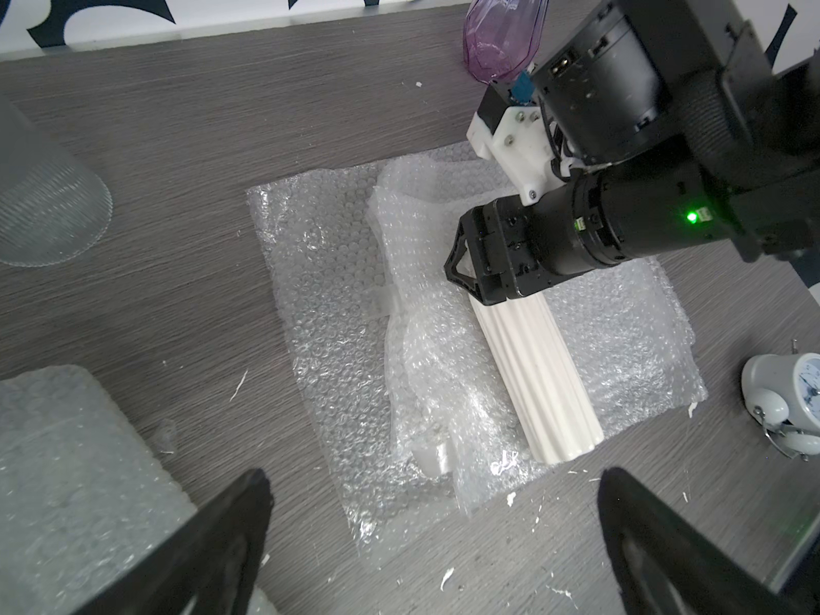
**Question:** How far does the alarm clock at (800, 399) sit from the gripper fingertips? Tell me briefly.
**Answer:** About 17.6 in from the alarm clock at (800, 399).

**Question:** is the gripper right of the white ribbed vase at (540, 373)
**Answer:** No.

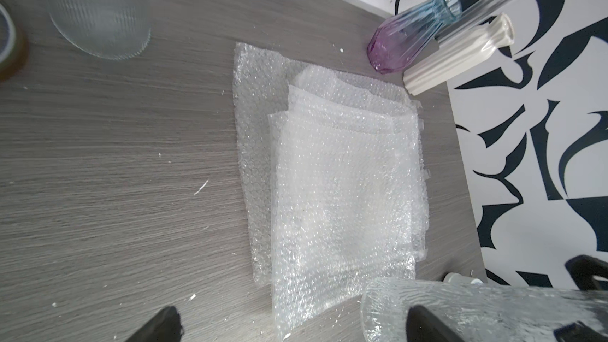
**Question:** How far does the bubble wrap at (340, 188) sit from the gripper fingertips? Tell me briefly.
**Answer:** About 12.2 in from the bubble wrap at (340, 188).

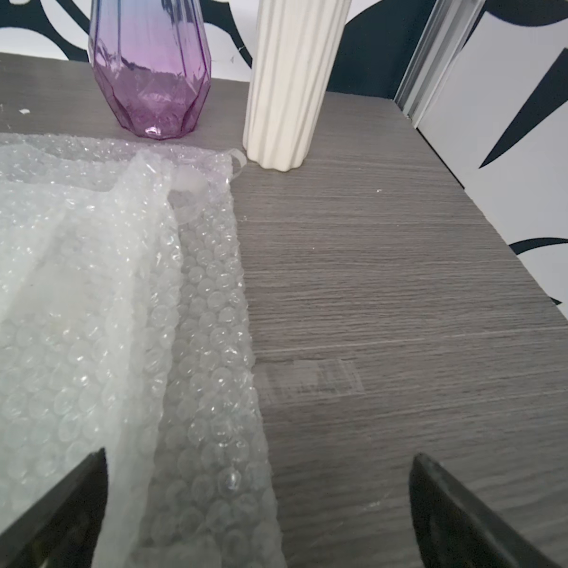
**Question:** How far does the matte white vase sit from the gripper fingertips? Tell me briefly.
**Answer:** About 8.8 in from the matte white vase.

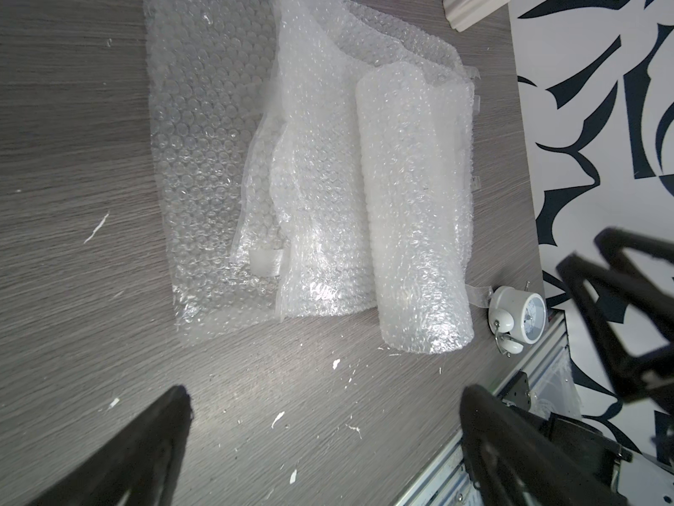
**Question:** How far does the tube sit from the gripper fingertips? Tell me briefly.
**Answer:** About 8.2 in from the tube.

